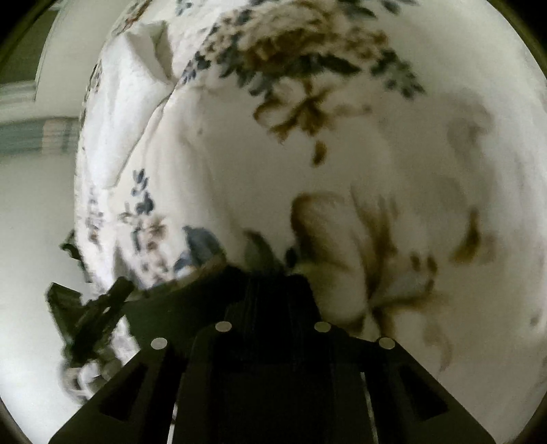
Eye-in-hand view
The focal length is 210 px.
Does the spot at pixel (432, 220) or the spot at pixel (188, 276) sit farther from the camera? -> spot at pixel (188, 276)
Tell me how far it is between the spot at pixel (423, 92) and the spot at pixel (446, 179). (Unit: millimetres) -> 64
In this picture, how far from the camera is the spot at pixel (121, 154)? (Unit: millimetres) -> 276
